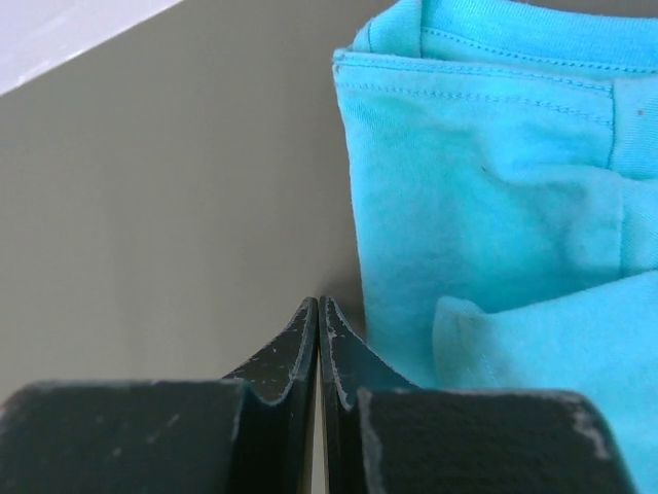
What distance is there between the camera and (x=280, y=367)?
83 millimetres

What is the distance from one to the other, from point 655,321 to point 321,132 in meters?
0.112

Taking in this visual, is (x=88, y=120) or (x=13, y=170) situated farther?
(x=13, y=170)

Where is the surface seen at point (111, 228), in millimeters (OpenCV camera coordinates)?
(-102, -10, 189)

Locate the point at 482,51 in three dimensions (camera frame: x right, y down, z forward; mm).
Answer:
(44, -57, 114)

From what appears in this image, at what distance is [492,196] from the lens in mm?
113

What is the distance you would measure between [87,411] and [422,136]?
4.17 inches

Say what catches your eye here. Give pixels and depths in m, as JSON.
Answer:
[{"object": "shirt", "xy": [494, 206], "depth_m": 0.113}]

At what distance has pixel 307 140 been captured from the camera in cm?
14.7

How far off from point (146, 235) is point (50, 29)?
0.109 m

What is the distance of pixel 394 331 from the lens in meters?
0.126

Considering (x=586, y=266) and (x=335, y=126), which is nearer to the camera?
(x=586, y=266)

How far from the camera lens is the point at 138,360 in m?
0.184

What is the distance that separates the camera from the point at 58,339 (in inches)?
8.14

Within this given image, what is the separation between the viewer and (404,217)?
120 mm

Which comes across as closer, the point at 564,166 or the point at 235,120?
the point at 564,166

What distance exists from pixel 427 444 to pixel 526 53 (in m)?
0.116

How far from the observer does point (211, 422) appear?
1.25 inches
